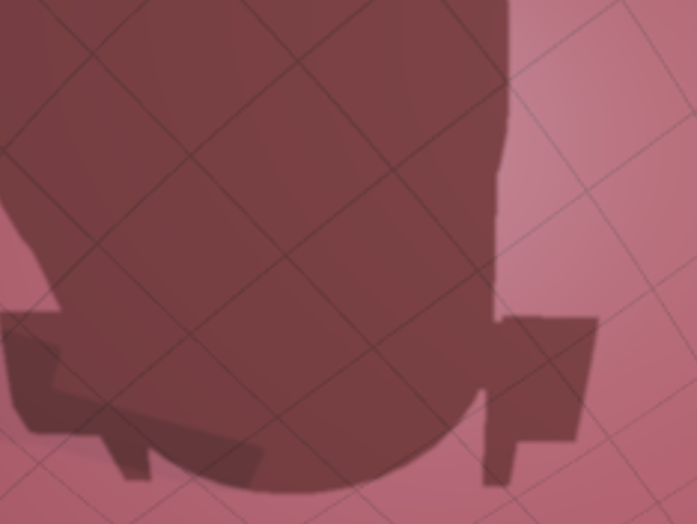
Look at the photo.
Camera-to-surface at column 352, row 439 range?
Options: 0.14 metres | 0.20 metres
0.14 metres
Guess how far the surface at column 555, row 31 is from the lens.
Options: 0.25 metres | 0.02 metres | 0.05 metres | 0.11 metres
0.11 metres
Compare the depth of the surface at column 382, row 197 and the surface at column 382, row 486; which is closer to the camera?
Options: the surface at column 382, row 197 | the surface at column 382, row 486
the surface at column 382, row 197
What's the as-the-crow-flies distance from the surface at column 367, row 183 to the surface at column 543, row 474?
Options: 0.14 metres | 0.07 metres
0.07 metres
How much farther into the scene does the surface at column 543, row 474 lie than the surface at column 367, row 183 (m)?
0.02 metres.
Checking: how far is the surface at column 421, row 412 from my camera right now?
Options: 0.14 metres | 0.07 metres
0.14 metres
